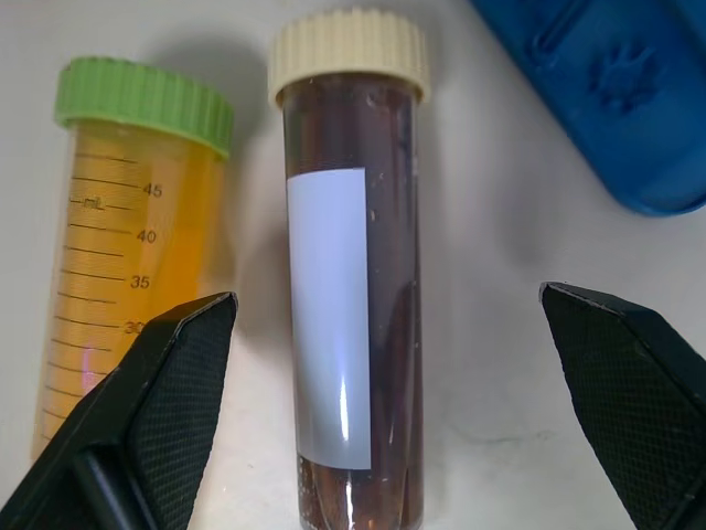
Estimate how far from the lens the surface at [451, 23] is. around 11.4 cm
What depth does the camera see the surface at [447, 158] at? around 11.3 cm
Does the gap between the lens and the dark tube at [350, 275] exceed 10 cm? (yes/no) no
